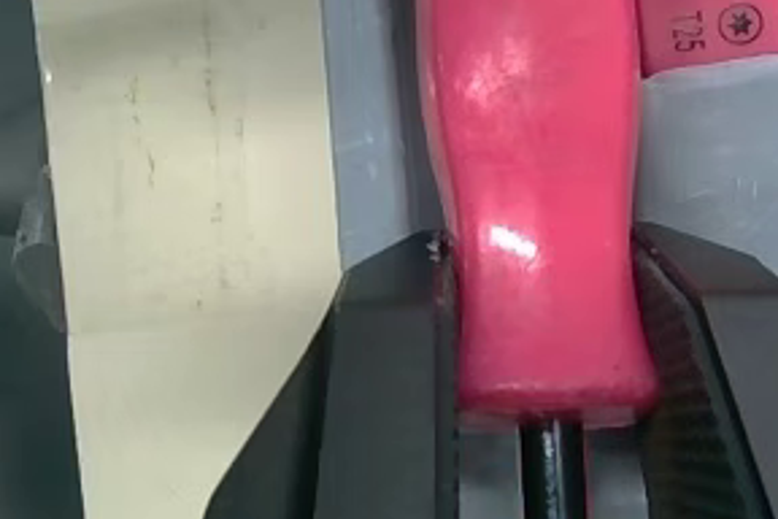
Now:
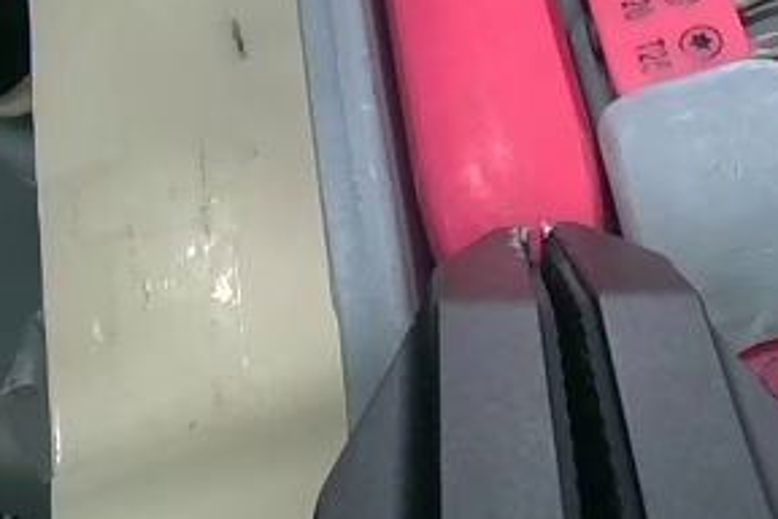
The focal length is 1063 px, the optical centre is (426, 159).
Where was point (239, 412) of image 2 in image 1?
[241, 301]
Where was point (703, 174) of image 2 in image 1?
[717, 177]
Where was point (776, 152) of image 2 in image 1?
out of view
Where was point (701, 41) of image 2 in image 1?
[740, 23]
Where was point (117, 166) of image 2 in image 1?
[117, 22]
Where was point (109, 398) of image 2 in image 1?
[116, 269]
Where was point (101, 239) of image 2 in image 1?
[103, 102]
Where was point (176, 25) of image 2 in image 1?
out of view
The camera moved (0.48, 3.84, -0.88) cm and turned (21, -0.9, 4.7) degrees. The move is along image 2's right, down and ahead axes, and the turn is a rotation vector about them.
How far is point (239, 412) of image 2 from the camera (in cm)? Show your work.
Same point in image 1: (241, 301)
Lens distortion: small
With the camera's turn undone = (241, 301) rotated by (-21, 0.9, -4.7) degrees = (266, 754)
Disparity in y = 754 - 412 = 342 px
Pixels from centre = 754 - 159 = 595 px
Depth = (focal length · move down - pixels from centre · move ahead) / disparity = (1063 · 3.84 - 595 · (-0.88)) / 342 = (4081.92 - (-523.6)) / 342 = 4605.52 / 342 = 13.5 cm
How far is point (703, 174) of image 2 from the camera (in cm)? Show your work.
Same point in image 1: (717, 177)
Lens distortion: small
With the camera's turn undone = (717, 177) rotated by (-21, 0.9, -4.7) degrees = (775, 561)
Disparity in y = 561 - 174 = 387 px
Pixels from centre = 561 - 159 = 402 px
Depth = (focal length · move down - pixels from centre · move ahead) / disparity = (1063 · 3.84 - 402 · (-0.88)) / 387 = (4081.92 - (-353.76)) / 387 = 4435.68 / 387 = 11.5 cm
